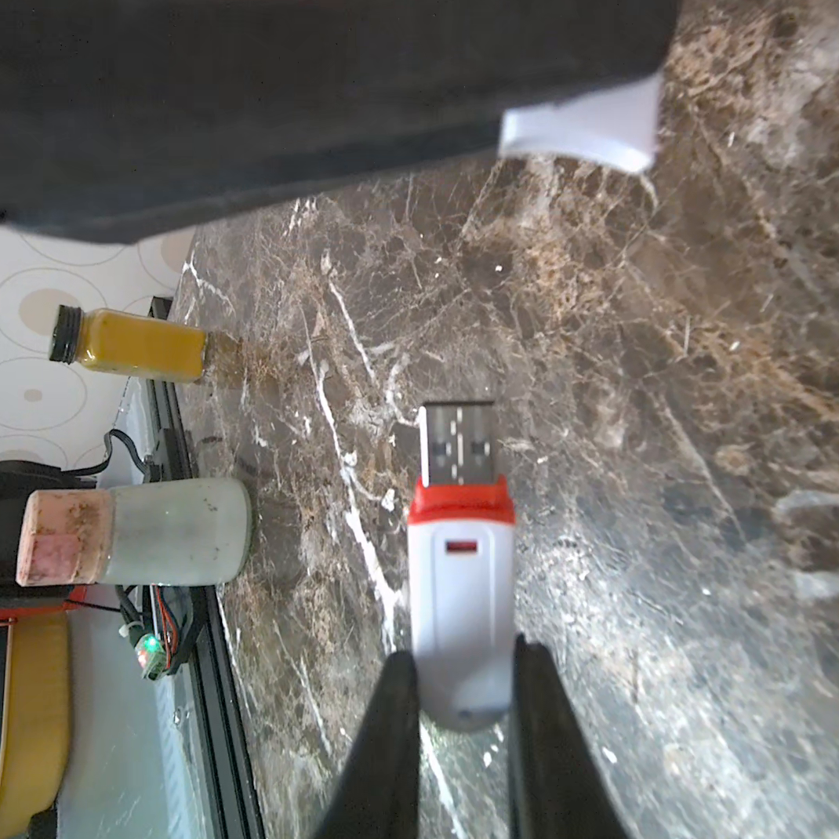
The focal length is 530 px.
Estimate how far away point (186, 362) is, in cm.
45.4
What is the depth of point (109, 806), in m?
0.48
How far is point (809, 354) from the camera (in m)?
0.13
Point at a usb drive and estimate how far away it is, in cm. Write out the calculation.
Pixel: (462, 517)
Opposite edges: (460, 402), (462, 730)
Size in pixels = √((462 − 460)² + (730 − 402)²) = 328 px
Real size ≈ 5.4 cm
Distance from the camera = focal length × real size ÷ size in pixels = 530 × 5.4 ÷ 328 = 8.7 cm
